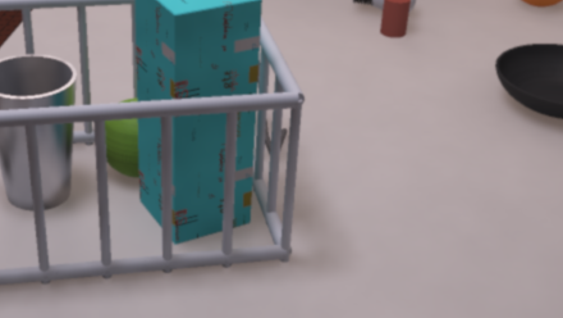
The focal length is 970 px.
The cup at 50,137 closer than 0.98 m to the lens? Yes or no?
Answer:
yes
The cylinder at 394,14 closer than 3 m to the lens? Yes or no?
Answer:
yes
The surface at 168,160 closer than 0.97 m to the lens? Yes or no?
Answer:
yes
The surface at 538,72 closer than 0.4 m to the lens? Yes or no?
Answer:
no
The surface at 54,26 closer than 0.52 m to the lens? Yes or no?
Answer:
no
